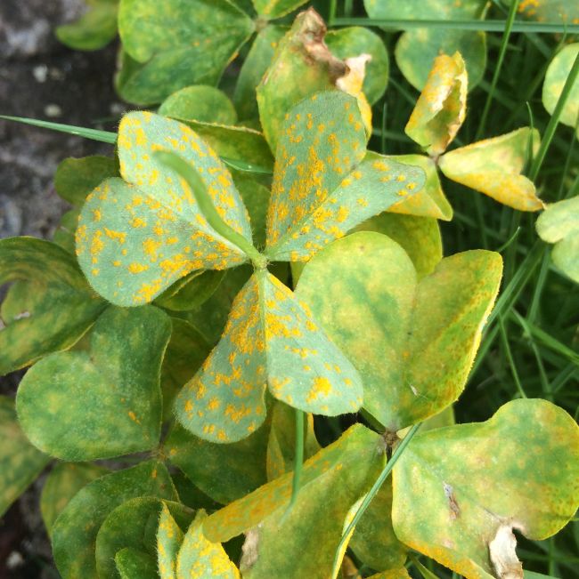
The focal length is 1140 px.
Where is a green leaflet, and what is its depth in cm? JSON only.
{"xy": [402, 321], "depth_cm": 11.6}
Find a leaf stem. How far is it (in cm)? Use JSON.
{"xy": [209, 205], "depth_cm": 8.8}
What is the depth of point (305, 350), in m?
0.103
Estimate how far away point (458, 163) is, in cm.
12.6
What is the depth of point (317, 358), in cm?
10.3
